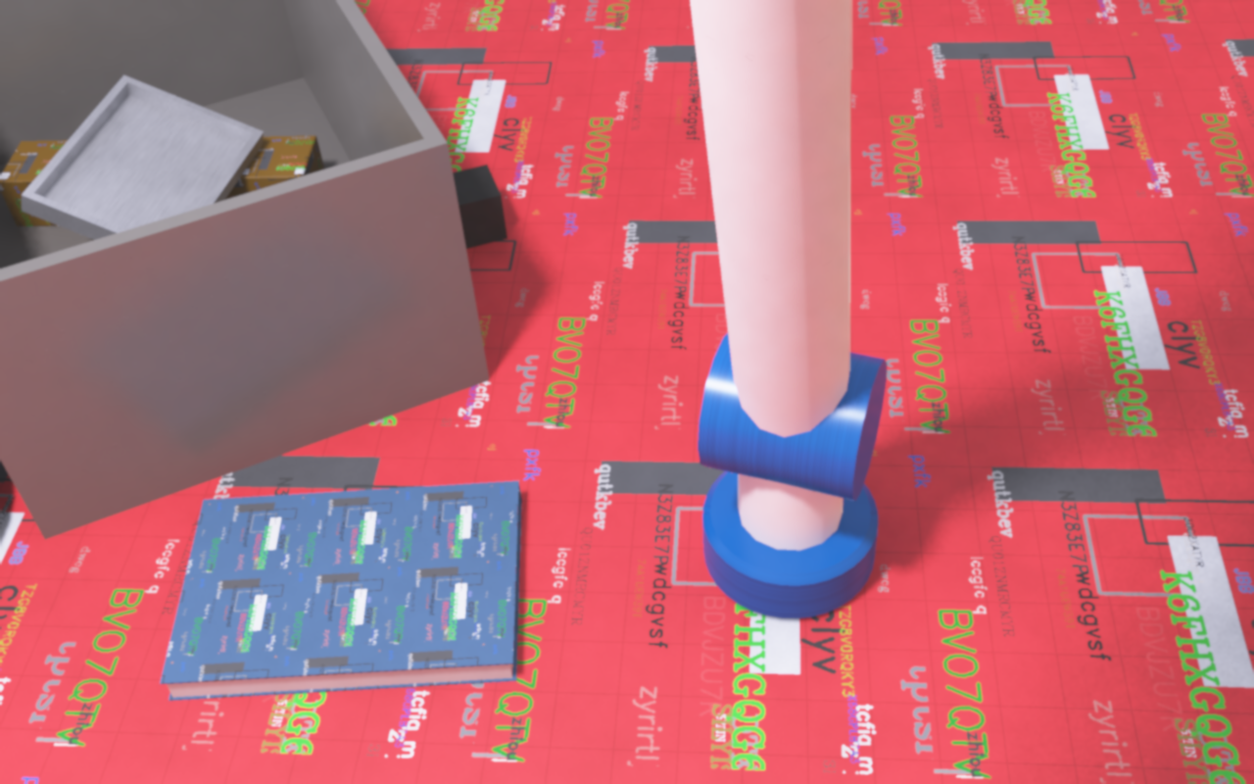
Of the book @ (x=349, y=592) and the block @ (x=479, y=207), the shallower in depth is the book.
As far as I can tell, the tray @ (x=140, y=163) is 90.8 cm from the camera.
Between the book @ (x=349, y=592) and the tray @ (x=140, y=163), the distance is 35.4 cm.
